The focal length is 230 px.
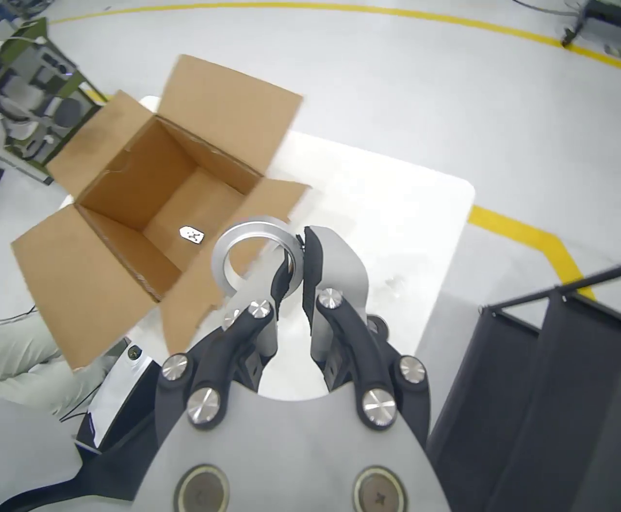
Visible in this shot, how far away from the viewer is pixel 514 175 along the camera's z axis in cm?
102.7

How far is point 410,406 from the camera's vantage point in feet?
0.203

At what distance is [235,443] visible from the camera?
53 millimetres

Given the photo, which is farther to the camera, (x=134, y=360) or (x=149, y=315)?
(x=134, y=360)

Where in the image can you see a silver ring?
(219, 261)

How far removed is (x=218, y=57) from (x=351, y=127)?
4.351 ft

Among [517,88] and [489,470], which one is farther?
[517,88]

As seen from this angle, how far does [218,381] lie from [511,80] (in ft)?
6.572

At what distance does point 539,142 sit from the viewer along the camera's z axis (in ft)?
3.467

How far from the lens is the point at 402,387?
6.6cm

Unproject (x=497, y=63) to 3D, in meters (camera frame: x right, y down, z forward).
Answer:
(1.228, -1.158, 1.264)

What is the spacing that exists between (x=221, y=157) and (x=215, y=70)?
0.139m

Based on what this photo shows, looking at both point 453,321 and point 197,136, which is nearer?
point 197,136

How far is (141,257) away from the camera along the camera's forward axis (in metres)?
0.408

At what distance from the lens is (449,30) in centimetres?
142.2

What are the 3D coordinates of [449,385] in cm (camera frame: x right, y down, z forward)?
(56.5, 50.2, 82.8)

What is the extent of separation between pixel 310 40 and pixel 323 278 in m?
2.191

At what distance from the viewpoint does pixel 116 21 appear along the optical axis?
2.416m
